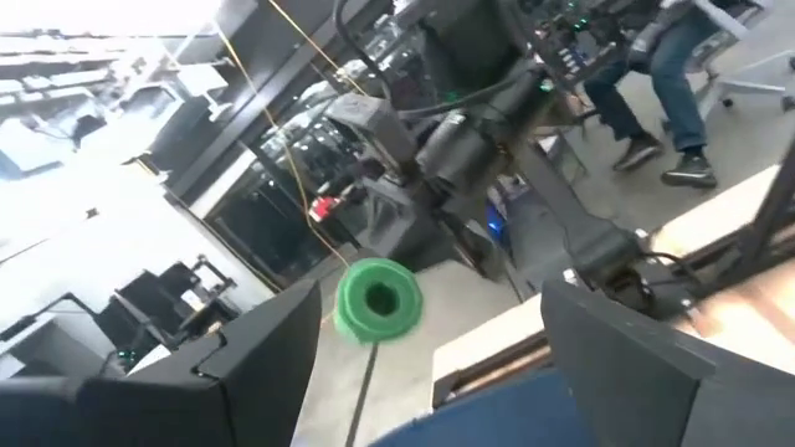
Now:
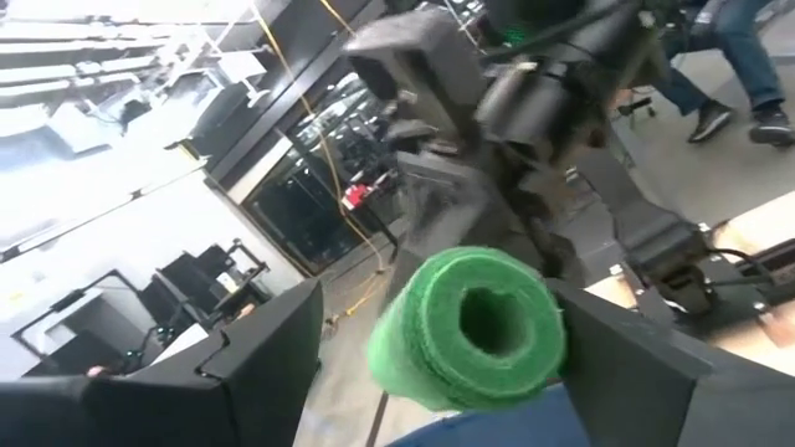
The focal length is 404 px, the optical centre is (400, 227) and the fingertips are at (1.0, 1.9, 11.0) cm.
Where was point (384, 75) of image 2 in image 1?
[350, 131]
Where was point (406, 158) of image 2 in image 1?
[368, 182]
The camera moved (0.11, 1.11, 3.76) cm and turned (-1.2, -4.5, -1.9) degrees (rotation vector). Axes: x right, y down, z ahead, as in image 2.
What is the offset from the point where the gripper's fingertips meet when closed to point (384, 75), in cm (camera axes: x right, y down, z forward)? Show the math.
In image 1: (350, 131)
Lens distortion: small
With the camera's turn undone = (350, 131) rotated by (1.2, 4.5, 1.9) degrees = (385, 122)
Parallax in y = 122 - 75 = 47 px
Pixels from centre = 122 - 227 = -105 px
Depth = (focal length * move down - pixels from centre * move ahead) / parallax = (404 * 1.11 - (-105) * 3.76) / 47 = (448.44 - (-394.8)) / 47 = 843.24 / 47 = 17.9 cm
Right of the camera = (x - centre x) * depth / focal length = (384 - 400) * 17.9 / 404 = -0.7 cm
Down from the camera = (y - centre y) * depth / focal length = (75 - 227) * 17.9 / 404 = -6.7 cm
Offset = (right, down, depth) - fingertips = (-0.7, -6.7, 17.9) - (1.0, 1.9, 11.0) = (-1.7, -8.6, 6.9) cm
Would the fingertips close on that exact spot? no
